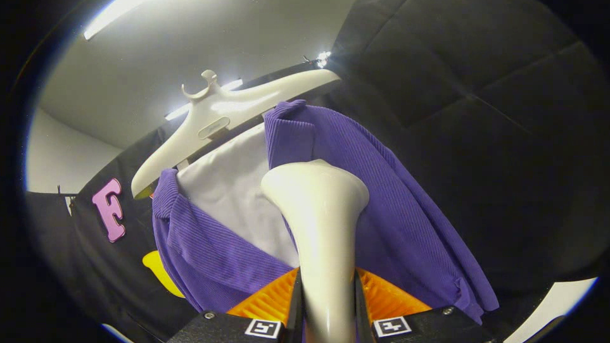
real distance the black booth wall @ 484,101 to the white shirt @ 231,196	671 millimeters
pixel 464,228 compared to the white shirt @ 231,196, nearer	the white shirt @ 231,196
the black booth wall @ 484,101 depth	395 millimeters
